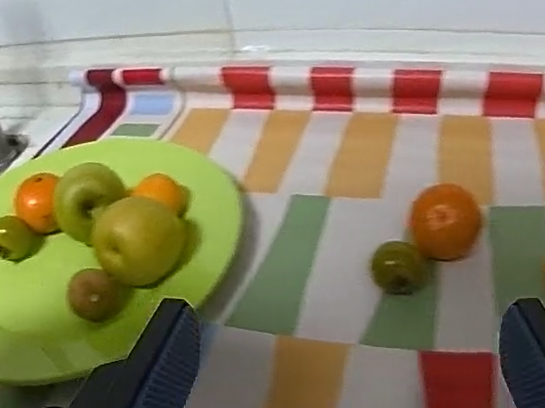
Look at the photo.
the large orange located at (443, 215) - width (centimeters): 3.9
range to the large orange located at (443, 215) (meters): 0.305
